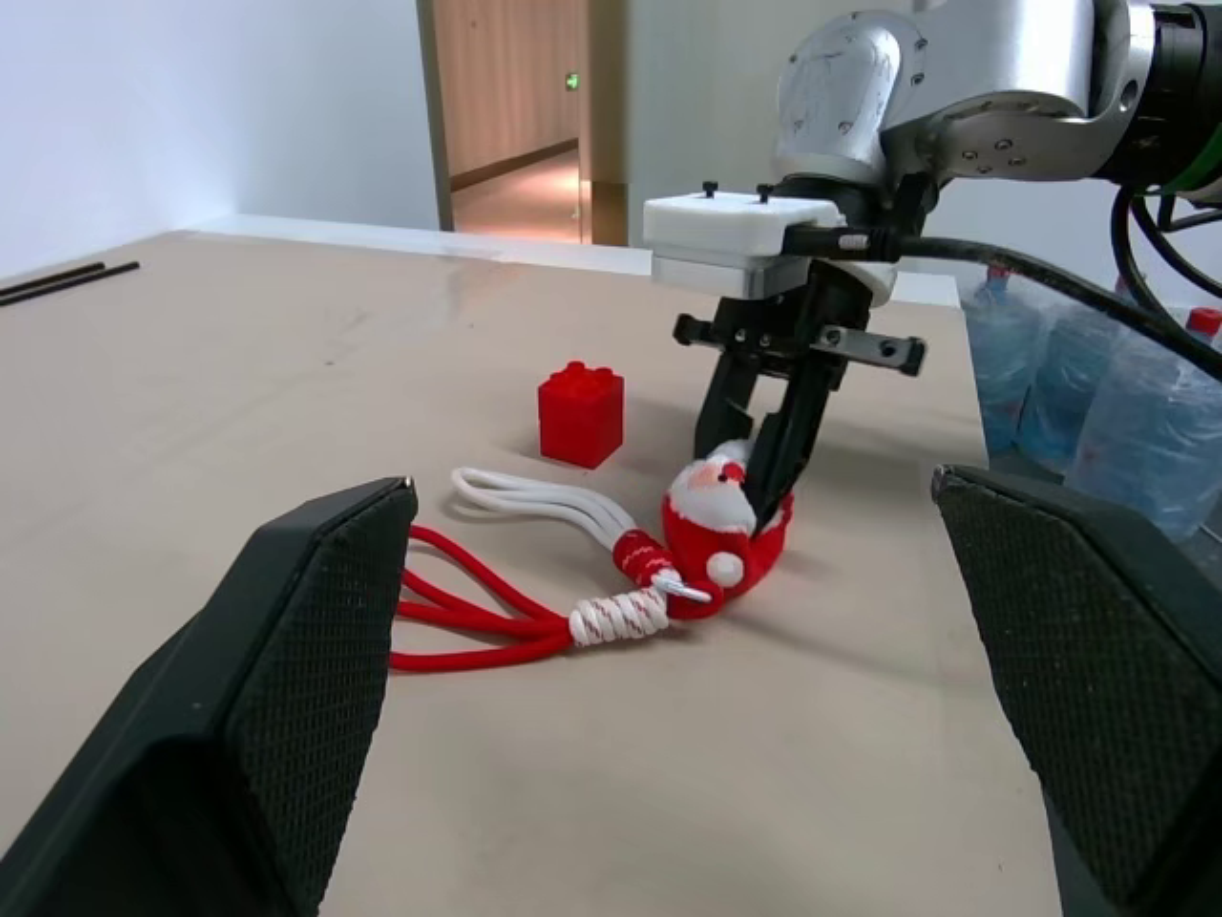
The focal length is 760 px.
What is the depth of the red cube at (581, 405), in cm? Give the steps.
Real span ≈ 4.9 cm
Edge pixels: (581, 363), (581, 467)
Apparent span = 467 − 363 = 104 px
Distance from the camera = focal length × real span ÷ apparent span = 760 × 4.9 ÷ 104 = 35.8 cm
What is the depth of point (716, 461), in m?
0.271
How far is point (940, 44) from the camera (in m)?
0.253
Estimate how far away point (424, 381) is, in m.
0.431
